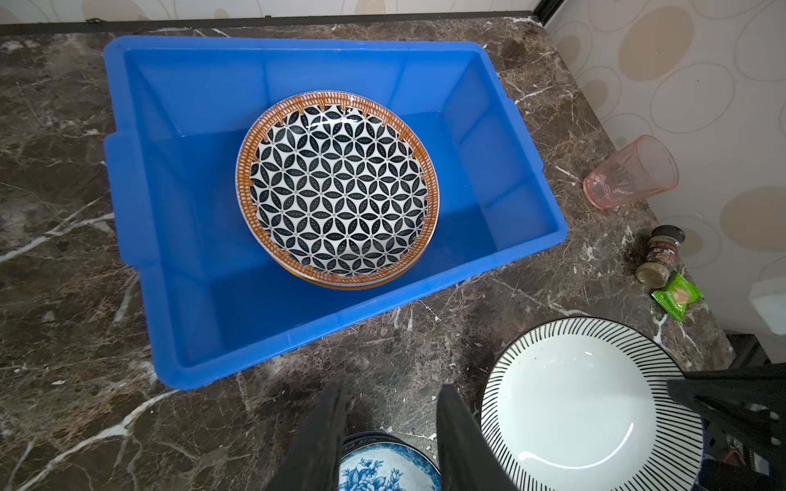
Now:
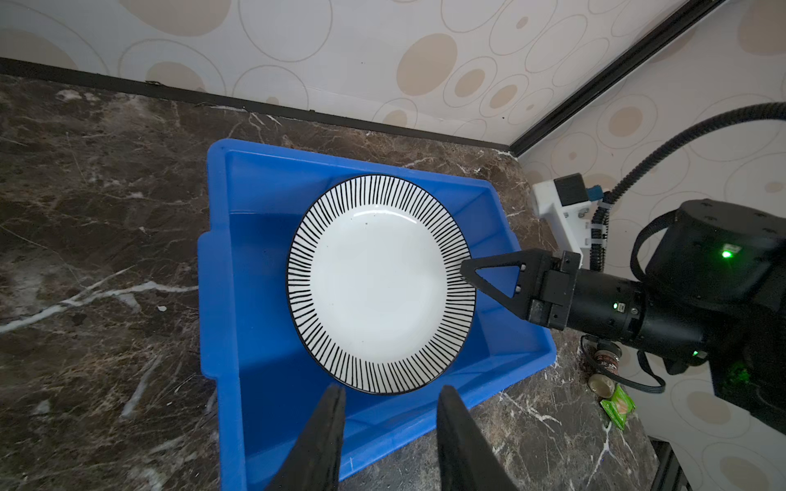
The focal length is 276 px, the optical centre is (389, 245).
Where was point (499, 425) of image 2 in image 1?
[511, 321]
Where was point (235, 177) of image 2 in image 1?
[158, 86]
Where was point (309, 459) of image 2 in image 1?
on the gripper
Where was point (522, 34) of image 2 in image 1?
out of view
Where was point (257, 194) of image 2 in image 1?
[196, 106]
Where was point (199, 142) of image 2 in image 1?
hidden
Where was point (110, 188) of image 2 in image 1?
[66, 128]
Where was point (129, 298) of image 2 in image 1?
[102, 225]
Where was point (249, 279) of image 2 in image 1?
[213, 197]
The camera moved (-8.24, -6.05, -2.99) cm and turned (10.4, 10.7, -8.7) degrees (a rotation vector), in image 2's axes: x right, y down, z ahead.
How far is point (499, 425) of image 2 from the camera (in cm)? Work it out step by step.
In image 1: (511, 321)
Lens distortion: small, but non-square pixels can throw off triangulation
Depth by eye ≈ 38.2 cm
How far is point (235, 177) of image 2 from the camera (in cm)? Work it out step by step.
In image 1: (158, 86)
Lens distortion: small, but non-square pixels can throw off triangulation
Depth by eye ≈ 24.8 cm
